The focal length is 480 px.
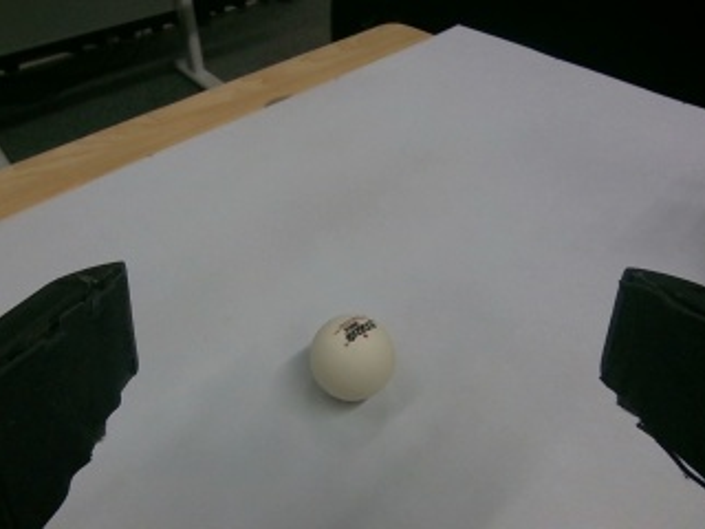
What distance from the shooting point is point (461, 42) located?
20.99 inches

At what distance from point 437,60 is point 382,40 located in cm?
9.9

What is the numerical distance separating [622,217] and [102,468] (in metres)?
0.347

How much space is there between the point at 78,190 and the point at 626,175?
406 mm

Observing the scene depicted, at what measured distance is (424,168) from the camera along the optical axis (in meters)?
0.368

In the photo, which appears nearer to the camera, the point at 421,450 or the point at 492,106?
the point at 421,450

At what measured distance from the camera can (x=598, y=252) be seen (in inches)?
12.36

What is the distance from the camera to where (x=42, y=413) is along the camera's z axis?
61 millimetres

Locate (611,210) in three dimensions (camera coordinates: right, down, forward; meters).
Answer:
(0.180, -0.038, 0.344)

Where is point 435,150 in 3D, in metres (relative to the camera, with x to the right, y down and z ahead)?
(0.065, -0.090, 0.386)

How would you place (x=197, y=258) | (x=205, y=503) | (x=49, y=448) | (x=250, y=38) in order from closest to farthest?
(x=49, y=448) → (x=205, y=503) → (x=197, y=258) → (x=250, y=38)

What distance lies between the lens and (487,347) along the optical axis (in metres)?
0.258

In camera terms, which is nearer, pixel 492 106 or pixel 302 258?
pixel 302 258

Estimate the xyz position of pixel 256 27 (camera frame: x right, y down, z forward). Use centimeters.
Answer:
(-43.9, -107.9, 214.9)

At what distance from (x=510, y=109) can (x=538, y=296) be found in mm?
220

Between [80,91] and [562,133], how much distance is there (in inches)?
71.43

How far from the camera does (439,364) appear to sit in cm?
24.9

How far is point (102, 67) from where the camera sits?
5.965ft

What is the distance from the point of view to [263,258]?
294mm

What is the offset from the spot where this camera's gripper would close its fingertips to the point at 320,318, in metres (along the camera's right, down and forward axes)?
(-0.021, 0.022, 0.152)

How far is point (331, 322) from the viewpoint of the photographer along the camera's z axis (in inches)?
8.69

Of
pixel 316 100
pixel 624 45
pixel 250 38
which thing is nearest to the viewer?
pixel 316 100

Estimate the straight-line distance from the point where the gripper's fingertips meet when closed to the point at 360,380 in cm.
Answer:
10.6

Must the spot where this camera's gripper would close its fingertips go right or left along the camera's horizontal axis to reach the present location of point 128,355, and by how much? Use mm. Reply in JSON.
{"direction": "left", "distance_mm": 41}

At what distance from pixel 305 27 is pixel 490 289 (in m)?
2.199

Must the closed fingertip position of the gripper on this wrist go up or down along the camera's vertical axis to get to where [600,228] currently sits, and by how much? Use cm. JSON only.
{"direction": "up", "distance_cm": 3.2}
